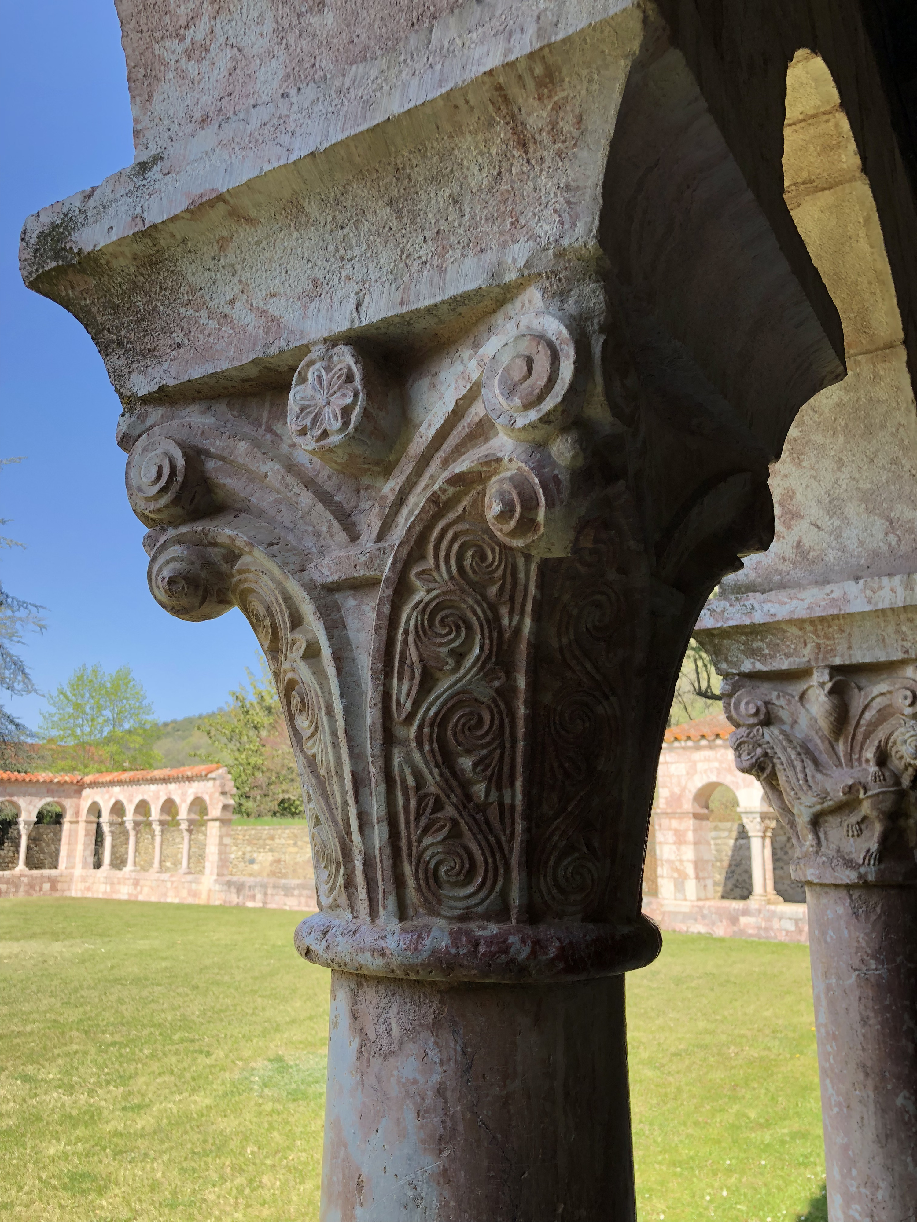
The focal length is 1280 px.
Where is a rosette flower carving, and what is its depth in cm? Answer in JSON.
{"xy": [344, 411], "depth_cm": 86.2}
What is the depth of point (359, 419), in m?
0.857
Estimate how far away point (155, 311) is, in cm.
98.1
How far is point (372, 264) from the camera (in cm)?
87.0
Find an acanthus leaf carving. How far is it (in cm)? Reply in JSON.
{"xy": [460, 716], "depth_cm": 82.8}
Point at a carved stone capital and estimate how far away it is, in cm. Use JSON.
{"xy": [464, 621], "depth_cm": 82.3}
